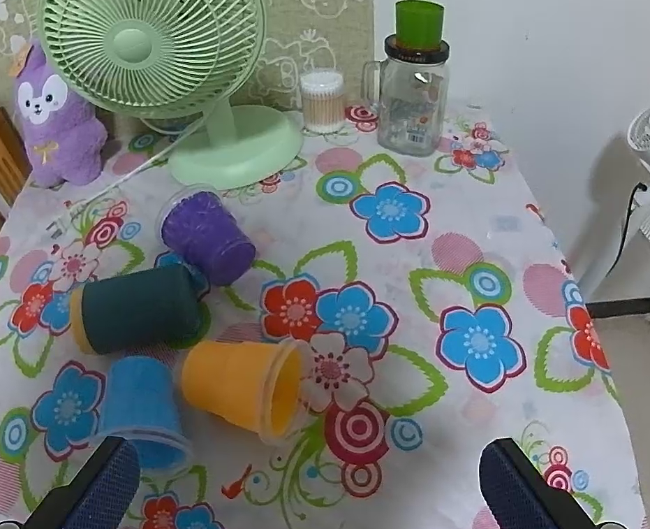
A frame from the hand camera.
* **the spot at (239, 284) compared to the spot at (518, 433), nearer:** The spot at (518, 433)
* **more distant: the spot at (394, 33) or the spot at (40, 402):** The spot at (394, 33)
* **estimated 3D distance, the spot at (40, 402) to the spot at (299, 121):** 474 mm
